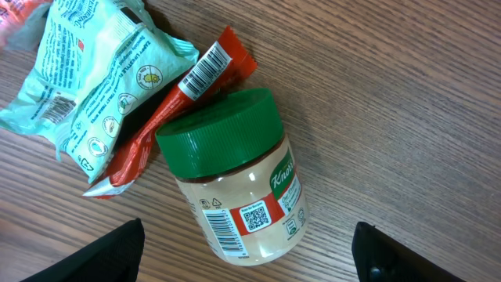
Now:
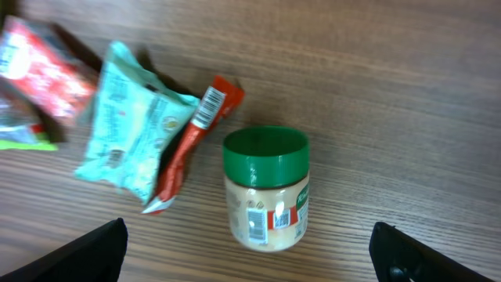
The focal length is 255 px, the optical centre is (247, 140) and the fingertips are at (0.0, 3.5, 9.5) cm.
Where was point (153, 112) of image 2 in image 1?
[126, 52]
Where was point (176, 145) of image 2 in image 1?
[151, 114]
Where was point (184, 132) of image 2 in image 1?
[165, 98]
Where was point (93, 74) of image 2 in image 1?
out of view
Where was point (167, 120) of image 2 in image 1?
[145, 69]
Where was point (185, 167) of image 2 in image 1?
[154, 144]
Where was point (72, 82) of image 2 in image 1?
out of view
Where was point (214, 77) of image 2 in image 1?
[224, 30]
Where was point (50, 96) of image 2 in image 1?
out of view
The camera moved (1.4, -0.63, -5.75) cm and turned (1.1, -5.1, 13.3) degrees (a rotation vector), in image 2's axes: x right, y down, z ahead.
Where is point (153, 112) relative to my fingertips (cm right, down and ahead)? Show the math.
In image 1: (126, 52)
Lens distortion: small
Corrected for the turn = (126, 52) rotated by (-1.1, 5.1, -13.3) degrees = (138, 87)
Disparity in y = 87 − 112 = -25 px
Pixels from centre = 87 − 140 = -53 px
Depth = (focal length × move down − pixels from centre × move ahead) / disparity = (255 × (-0.63) − (-53) × (-5.75)) / (-25) = (-160.65 − 304.75) / (-25) = -465.4 / (-25) = 18.6 cm
Right of the camera = (x − centre x) × depth / focal length = (153 − 247) × 18.6 / 255 = -6.9 cm
Down from the camera = (y − centre y) × depth / focal length = (112 − 140) × 18.6 / 255 = -2.0 cm
Offset = (right, down, depth) − fingertips = (-6.9, -2.0, 18.6) − (0.0, 3.5, 9.5) = (-6.9, -5.5, 9.1) cm
Is that point where the fingertips would close? no
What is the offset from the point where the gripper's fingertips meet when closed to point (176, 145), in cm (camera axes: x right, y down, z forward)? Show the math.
In image 1: (151, 114)
Lens distortion: small
Corrected for the turn = (151, 114) rotated by (-1.1, 5.1, -13.3) degrees = (173, 139)
Disparity in y = 139 − 145 = -6 px, too small to triangulate
Estimated depth ≈ 22.2 cm
Right of the camera = (x − centre x) × depth / focal length = (176 − 247) × 22.2 / 255 = -6.2 cm
Down from the camera = (y − centre y) × depth / focal length = (145 − 140) × 22.2 / 255 = 0.4 cm
Offset = (right, down, depth) − fingertips = (-6.2, 0.4, 22.2) − (0.0, 3.5, 9.5) = (-6.2, -3.1, 12.7) cm
Is that point where the fingertips would close? no
